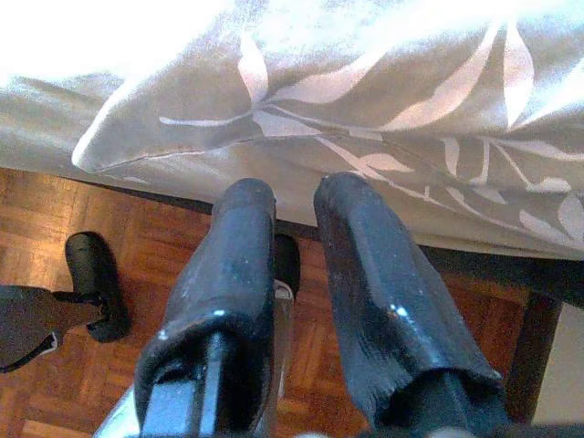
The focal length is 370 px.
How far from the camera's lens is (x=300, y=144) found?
8.30 inches

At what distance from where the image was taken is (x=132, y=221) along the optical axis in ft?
2.172

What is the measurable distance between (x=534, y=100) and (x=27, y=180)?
0.770 m

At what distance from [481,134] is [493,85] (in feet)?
0.065

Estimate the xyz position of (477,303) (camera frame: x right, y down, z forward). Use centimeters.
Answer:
(34.7, 16.6, 68.5)

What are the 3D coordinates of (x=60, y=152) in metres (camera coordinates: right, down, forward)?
(-0.158, -0.042, 0.250)

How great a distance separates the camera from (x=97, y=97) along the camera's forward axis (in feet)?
0.683

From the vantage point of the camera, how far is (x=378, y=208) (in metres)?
0.077

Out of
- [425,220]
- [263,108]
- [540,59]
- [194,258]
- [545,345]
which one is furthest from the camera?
[545,345]

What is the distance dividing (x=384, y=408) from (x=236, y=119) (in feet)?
0.406

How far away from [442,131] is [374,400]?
0.112 meters

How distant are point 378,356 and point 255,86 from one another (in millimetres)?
105

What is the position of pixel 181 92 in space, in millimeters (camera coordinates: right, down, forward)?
(-43, -47, 142)

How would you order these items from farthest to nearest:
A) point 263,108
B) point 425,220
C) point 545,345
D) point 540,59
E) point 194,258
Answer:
1. point 545,345
2. point 425,220
3. point 263,108
4. point 540,59
5. point 194,258

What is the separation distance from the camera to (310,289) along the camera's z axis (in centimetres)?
68.0

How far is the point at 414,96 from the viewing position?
0.133 meters

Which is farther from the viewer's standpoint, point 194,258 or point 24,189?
point 24,189

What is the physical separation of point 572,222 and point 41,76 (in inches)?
11.98

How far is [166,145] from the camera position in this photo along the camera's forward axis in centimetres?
17.0

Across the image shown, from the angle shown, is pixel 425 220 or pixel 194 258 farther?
pixel 425 220

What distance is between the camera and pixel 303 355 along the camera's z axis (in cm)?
69.0

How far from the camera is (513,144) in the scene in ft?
0.512

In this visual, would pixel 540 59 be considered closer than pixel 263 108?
Yes
